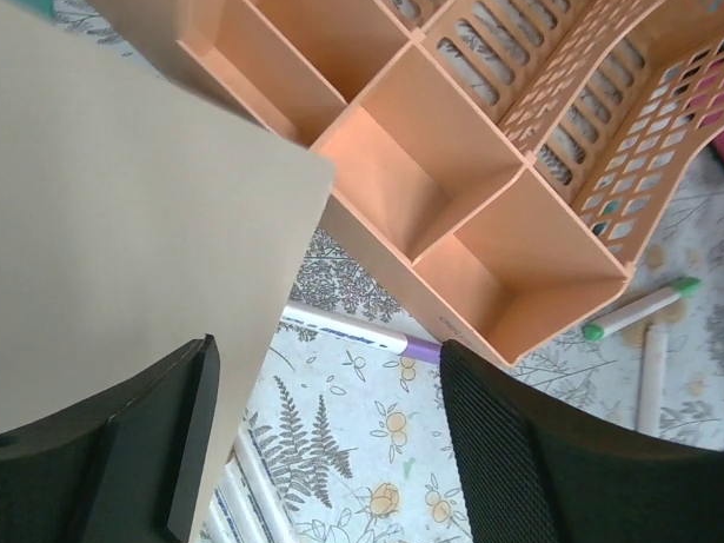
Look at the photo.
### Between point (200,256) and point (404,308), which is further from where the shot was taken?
Point (404,308)

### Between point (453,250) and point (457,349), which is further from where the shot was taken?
Point (453,250)

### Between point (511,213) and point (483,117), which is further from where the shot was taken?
Point (511,213)

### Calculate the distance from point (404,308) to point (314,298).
Roughly 57 mm

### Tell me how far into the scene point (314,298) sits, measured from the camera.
Roughly 290 mm

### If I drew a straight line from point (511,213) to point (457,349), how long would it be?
Roughly 168 mm

